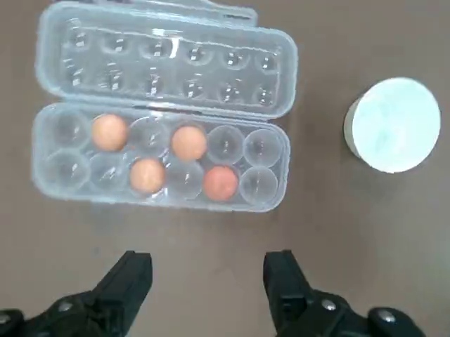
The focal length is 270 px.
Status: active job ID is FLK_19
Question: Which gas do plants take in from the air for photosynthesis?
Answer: Plants take in carbon dioxide for photosynthesis.

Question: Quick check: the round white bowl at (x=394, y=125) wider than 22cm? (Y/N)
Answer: N

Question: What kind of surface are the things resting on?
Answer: They are on a plain, smooth, brownish-grey surface.

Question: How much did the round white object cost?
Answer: Can't tell from the photo.

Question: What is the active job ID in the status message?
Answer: The active job ID is FLK_19.

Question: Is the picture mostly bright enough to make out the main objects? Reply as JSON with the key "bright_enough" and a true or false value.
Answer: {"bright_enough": true}

